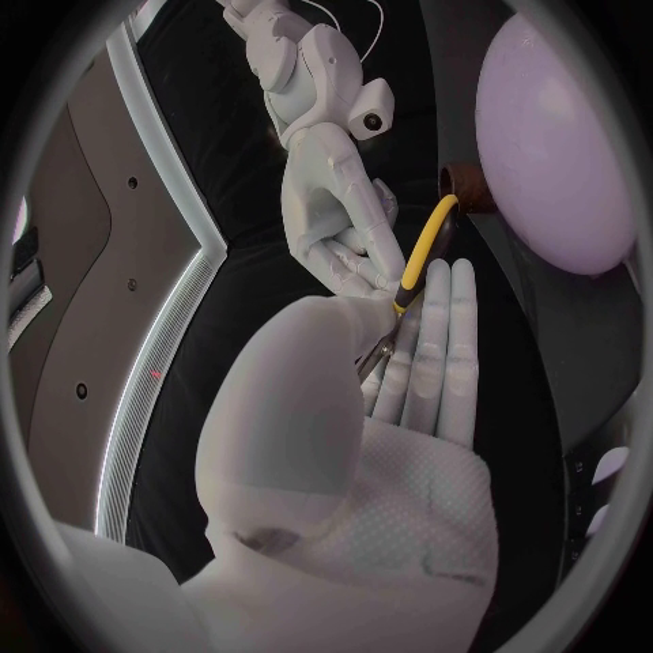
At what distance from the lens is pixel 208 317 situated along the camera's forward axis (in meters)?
1.137

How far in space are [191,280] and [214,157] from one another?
79.9cm

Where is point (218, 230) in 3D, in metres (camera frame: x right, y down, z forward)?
(-1.025, -0.718, 1.450)

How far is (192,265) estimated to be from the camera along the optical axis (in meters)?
1.237

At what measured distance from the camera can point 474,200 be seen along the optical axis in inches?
9.66

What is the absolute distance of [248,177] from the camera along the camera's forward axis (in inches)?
44.72

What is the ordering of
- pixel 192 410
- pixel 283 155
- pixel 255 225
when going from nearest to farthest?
pixel 192 410
pixel 283 155
pixel 255 225

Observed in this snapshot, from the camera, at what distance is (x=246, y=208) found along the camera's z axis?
1.325 meters

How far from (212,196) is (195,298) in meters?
0.718

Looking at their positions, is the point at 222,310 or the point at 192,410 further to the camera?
the point at 222,310

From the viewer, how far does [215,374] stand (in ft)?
2.747

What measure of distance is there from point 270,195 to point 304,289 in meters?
0.783

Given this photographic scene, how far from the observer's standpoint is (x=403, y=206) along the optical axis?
1.031 meters

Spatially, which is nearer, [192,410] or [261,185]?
[192,410]

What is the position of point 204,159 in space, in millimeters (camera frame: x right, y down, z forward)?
(-959, -1036, 1017)

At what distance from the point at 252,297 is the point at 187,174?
108.4 cm

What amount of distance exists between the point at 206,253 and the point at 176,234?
0.307 m

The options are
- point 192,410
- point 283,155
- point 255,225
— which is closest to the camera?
point 192,410

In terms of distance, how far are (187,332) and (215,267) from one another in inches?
22.39

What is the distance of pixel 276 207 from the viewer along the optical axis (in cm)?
129.5

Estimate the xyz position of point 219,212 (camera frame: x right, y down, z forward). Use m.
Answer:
(-0.975, -0.818, 1.367)

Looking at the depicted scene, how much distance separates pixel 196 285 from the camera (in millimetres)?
1284
